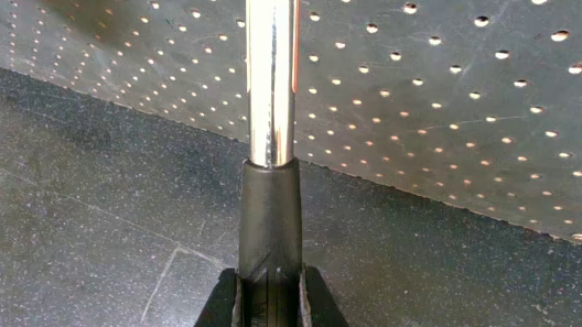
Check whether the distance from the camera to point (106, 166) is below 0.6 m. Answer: yes
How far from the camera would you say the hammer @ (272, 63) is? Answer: 0.072 m
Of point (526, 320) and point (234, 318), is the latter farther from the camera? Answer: no
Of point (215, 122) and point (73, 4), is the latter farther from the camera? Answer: no
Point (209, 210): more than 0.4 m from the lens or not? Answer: no
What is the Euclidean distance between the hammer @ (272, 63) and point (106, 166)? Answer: 0.279 m
